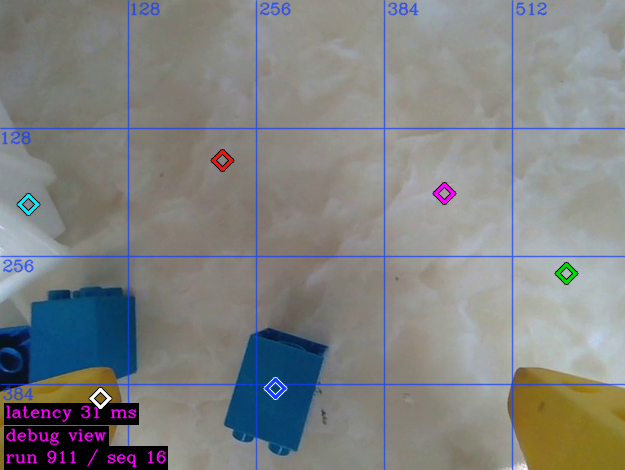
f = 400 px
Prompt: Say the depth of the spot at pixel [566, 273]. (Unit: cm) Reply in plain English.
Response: In this image, the depth of the spot at pixel [566, 273] is roughly 18.2 centimeters.

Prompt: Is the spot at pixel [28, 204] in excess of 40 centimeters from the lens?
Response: Nope

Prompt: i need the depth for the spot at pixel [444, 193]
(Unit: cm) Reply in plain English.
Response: In camera coordinates, the spot at pixel [444, 193] has a depth of 19.4 centimeters.

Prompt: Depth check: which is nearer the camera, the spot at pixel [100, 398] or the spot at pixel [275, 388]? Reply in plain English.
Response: Between the spot at pixel [100, 398] and the spot at pixel [275, 388], the one more in the foreground is the spot at pixel [100, 398].

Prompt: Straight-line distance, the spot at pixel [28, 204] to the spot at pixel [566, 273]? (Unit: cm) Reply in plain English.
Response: In the real scene, the spot at pixel [28, 204] and the spot at pixel [566, 273] are separated by 25.8 centimeters, point to point.

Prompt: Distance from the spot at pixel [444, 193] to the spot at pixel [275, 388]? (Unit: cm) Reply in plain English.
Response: Measured in 3D, the distance from the spot at pixel [275, 388] to the spot at pixel [444, 193] is 11.9 centimeters.

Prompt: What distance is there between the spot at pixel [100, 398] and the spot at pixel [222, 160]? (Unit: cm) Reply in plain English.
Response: The distance separating the spot at pixel [100, 398] and the spot at pixel [222, 160] is roughly 14.4 centimeters.

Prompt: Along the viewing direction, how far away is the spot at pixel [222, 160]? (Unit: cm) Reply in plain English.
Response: In camera coordinates, the spot at pixel [222, 160] has a depth of 20.9 centimeters.

